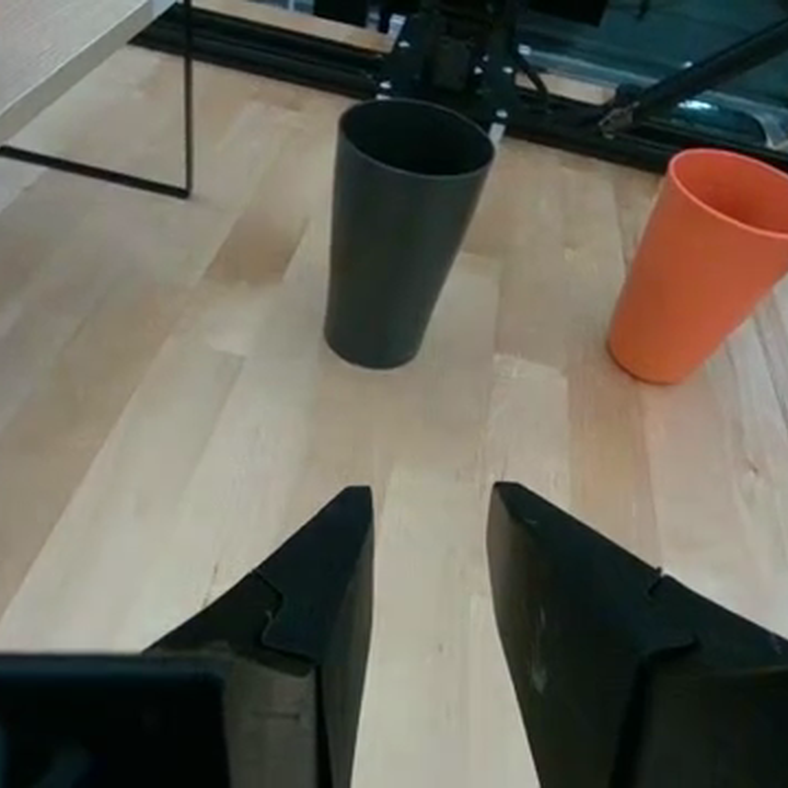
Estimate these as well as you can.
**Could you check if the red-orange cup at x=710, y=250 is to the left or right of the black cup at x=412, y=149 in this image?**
Right

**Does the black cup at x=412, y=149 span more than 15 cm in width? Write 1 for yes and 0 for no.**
0

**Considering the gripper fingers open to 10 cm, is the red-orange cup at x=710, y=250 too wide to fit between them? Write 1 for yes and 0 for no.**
0

